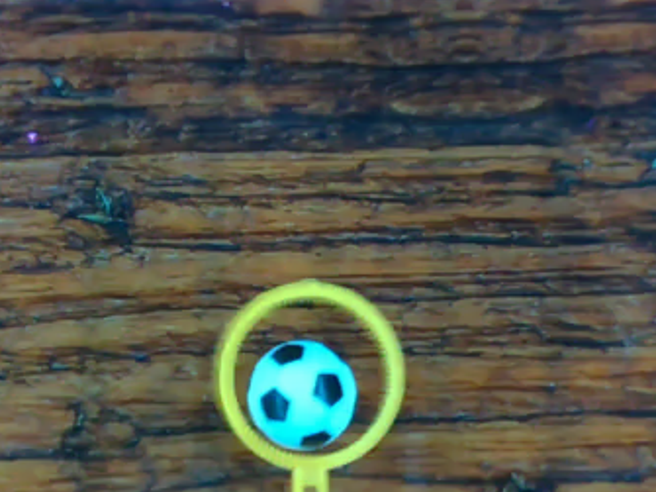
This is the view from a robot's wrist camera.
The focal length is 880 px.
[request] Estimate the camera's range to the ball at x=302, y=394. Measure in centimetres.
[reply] 27 cm
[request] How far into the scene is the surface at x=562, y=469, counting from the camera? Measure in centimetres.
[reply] 31 cm
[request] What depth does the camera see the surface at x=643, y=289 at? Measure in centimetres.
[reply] 31 cm
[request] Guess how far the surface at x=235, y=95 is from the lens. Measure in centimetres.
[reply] 31 cm
